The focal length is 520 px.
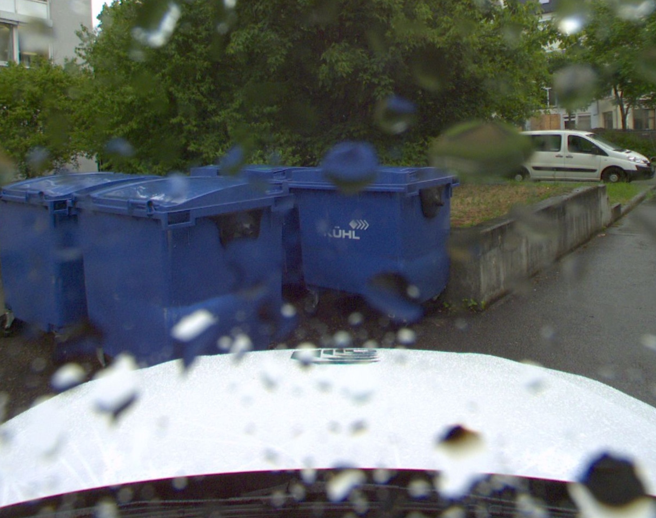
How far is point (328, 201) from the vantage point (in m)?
4.53

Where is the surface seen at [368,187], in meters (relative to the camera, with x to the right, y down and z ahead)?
(0.32, -0.56, 4.16)

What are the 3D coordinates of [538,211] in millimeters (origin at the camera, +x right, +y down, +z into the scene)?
(2438, -552, 6103)

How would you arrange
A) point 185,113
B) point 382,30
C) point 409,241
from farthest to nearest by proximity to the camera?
point 185,113, point 382,30, point 409,241

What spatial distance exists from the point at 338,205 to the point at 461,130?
7.70 meters

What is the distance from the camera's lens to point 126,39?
8883mm

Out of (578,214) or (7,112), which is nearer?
(578,214)

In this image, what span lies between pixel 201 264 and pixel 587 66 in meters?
33.8

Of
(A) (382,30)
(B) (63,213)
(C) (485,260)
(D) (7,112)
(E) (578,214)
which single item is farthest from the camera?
(D) (7,112)

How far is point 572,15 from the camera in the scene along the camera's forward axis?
8.11 metres

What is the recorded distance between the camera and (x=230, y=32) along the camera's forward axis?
26.9 feet

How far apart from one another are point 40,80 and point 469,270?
11318mm

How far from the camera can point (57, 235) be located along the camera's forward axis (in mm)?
3762

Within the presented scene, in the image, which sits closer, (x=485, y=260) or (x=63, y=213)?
(x=63, y=213)

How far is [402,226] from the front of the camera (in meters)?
4.20

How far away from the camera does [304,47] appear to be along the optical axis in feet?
25.4

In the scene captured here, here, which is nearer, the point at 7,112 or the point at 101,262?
the point at 101,262

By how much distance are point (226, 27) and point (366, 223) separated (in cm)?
544

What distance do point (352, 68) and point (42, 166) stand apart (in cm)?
952

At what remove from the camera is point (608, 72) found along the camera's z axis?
30.5m

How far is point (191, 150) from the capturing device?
8.03 m

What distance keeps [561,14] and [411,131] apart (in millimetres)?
3073

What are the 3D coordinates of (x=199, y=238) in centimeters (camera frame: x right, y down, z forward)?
(-75, -13, 310)
